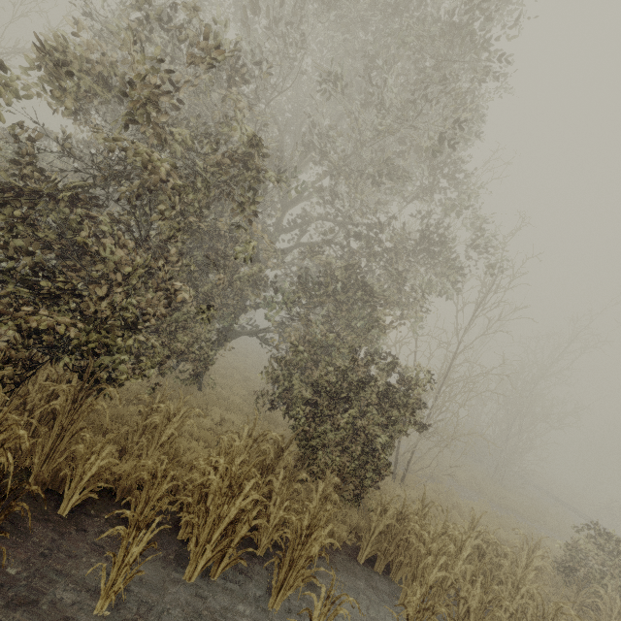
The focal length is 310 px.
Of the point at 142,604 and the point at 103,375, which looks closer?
the point at 142,604

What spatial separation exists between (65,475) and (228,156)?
18.8ft

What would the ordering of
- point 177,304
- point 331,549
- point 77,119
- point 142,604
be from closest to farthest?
1. point 142,604
2. point 77,119
3. point 331,549
4. point 177,304

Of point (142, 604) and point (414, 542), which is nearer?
point (142, 604)

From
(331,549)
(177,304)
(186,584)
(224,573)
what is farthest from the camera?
(177,304)

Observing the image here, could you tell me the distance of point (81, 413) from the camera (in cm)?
486

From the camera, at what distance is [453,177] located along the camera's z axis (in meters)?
10.2

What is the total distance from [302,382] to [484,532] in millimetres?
5733

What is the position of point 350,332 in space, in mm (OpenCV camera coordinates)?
(1265, 686, 9758)

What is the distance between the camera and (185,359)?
1027 cm

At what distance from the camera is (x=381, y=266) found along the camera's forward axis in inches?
426

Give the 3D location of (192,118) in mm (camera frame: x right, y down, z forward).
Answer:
(-2489, -4045, 6555)

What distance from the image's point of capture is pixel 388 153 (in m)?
9.94

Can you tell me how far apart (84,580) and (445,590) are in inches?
235

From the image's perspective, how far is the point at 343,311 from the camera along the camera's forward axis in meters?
9.75

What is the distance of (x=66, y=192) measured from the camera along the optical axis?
4.70 m

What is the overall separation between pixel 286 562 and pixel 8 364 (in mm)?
4908

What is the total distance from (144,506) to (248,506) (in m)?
1.65

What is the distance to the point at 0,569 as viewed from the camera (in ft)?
11.5

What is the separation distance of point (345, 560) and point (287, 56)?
44.5 feet

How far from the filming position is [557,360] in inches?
1005

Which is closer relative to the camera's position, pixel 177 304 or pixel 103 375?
pixel 103 375

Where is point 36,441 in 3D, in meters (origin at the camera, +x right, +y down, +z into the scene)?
(-4.21, 2.00, 4.77)
